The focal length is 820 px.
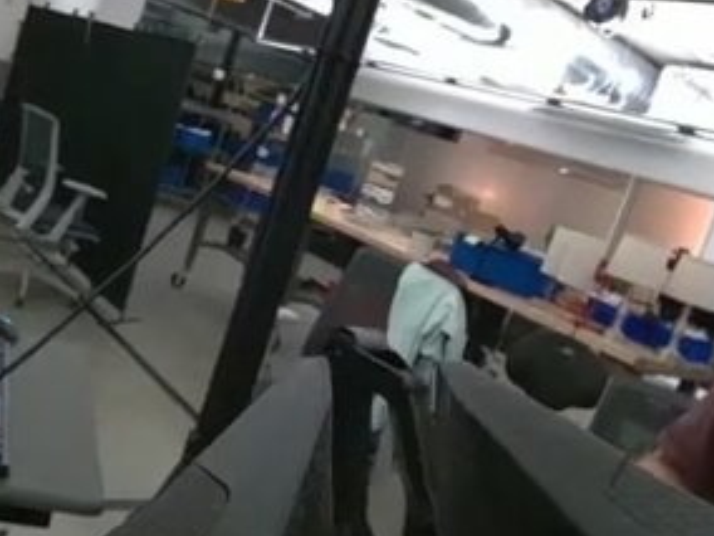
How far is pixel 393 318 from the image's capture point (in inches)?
111.42

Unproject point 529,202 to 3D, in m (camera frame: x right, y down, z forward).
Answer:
(1.140, -0.440, 5.535)

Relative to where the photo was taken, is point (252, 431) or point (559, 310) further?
point (559, 310)

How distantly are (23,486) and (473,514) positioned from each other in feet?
3.446

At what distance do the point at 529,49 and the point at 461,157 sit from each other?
838 mm

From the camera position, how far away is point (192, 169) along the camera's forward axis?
5065 mm

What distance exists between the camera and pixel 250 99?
17.219 ft

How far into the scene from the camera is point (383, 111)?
18.479 feet

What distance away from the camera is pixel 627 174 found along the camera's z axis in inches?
213.89

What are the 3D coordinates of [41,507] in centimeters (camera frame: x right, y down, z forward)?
(-39.9, 30.2, 101.0)

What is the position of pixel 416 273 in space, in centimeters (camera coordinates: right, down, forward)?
(19.8, 1.6, 284.2)

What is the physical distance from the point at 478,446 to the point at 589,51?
5769 millimetres

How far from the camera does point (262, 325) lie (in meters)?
0.786

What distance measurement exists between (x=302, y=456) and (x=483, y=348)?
3.677 metres

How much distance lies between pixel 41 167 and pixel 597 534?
4965 millimetres

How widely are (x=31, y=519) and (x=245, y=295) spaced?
0.480 metres

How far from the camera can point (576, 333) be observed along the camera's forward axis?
3.442 metres

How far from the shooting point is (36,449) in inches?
43.75

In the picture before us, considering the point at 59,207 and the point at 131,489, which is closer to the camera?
the point at 131,489

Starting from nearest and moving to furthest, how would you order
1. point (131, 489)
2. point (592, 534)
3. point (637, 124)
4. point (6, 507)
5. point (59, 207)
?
1. point (592, 534)
2. point (6, 507)
3. point (131, 489)
4. point (59, 207)
5. point (637, 124)

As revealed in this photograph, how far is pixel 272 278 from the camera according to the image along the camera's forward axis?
2.546ft

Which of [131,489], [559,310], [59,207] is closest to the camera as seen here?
[131,489]
